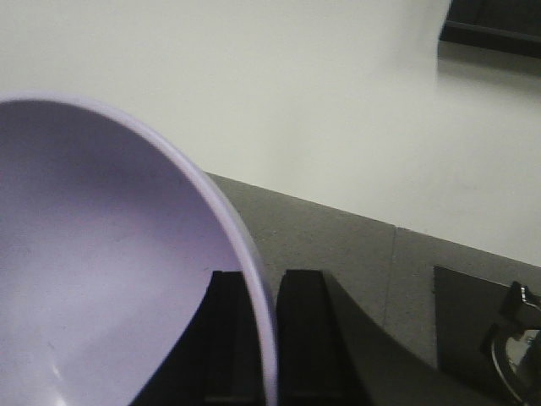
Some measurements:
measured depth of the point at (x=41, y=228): 15 cm
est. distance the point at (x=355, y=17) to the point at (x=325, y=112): 15 cm
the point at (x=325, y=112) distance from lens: 70 cm
